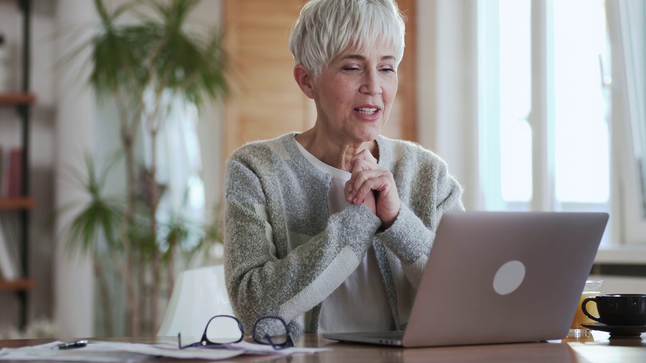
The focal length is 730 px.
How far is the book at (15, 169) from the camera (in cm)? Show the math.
Edges: (14, 148), (14, 197)
Actual span ≈ 25.6 cm
Span in the image = 197 - 148 = 49 px
Distance from the camera = focal length * actual span / span in the image = 730 * 25.6 / 49 = 381.4 cm
